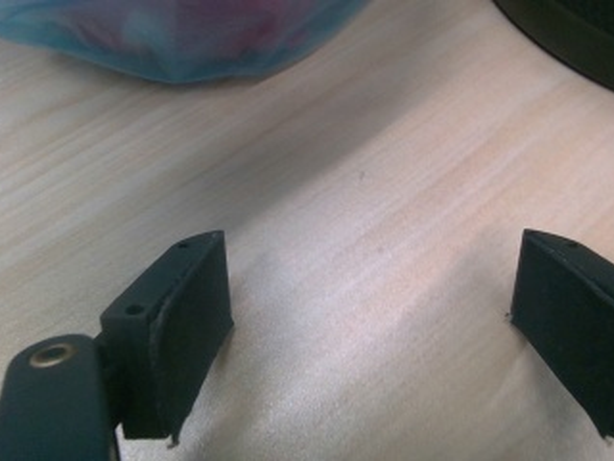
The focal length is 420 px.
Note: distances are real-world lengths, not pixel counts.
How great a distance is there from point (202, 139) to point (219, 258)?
6.3 centimetres

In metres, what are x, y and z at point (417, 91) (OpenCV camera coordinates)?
(0.038, -0.048, 0.141)

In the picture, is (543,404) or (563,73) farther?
(563,73)

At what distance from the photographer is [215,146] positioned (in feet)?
0.45

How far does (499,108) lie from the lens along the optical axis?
13.8cm

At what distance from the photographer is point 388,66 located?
14.6cm

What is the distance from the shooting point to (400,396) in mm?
102

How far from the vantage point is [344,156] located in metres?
0.13

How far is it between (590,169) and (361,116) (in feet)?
0.25

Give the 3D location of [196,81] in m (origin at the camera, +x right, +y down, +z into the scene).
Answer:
(-0.039, -0.053, 0.151)

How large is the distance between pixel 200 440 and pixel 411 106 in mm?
117

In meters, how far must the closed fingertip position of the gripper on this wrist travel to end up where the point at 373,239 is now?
0.01

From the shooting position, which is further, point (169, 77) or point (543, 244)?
point (169, 77)

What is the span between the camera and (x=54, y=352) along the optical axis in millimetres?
63

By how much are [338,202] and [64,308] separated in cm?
8.2

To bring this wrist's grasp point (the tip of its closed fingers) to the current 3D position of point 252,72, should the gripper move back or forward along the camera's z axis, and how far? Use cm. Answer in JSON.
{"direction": "forward", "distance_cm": 3.9}

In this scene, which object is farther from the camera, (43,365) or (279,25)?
(279,25)

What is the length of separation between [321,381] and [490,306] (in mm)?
50

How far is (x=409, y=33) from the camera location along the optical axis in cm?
15.3

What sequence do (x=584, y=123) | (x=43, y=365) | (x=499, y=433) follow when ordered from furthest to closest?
(x=584, y=123)
(x=499, y=433)
(x=43, y=365)

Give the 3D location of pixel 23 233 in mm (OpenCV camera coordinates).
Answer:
(-84, 1, 128)

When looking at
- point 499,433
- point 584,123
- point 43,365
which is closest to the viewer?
point 43,365

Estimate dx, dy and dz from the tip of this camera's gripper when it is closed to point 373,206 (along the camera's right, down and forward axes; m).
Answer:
(0.004, -0.015, 0.013)

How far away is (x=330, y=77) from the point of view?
5.82 inches

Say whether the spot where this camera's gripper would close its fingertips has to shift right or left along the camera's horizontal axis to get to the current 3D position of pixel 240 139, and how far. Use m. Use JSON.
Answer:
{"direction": "left", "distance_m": 0.038}

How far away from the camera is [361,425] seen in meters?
0.10

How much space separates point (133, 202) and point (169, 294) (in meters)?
0.07
